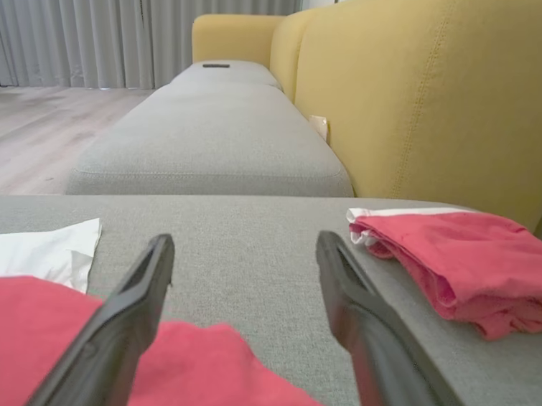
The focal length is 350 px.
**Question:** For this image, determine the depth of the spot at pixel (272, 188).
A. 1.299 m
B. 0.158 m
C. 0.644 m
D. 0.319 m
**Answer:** C.

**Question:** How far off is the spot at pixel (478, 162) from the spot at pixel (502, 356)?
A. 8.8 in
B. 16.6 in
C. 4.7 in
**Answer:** B.

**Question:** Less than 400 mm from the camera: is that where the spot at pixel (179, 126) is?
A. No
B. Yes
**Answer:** A.

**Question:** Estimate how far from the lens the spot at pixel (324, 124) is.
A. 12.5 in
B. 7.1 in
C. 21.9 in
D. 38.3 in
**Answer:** D.

